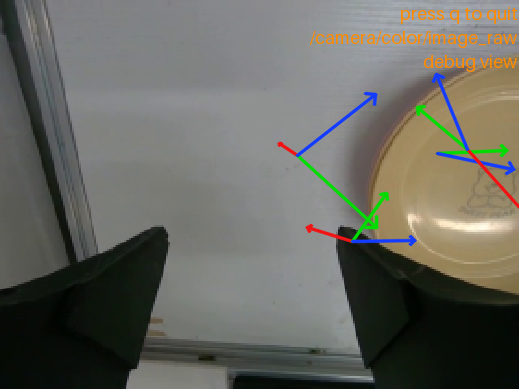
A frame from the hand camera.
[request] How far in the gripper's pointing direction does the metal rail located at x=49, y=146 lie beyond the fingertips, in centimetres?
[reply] Still 17.5 centimeters.
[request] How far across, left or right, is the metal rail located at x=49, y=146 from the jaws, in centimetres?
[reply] About 22.2 centimeters left, I think.
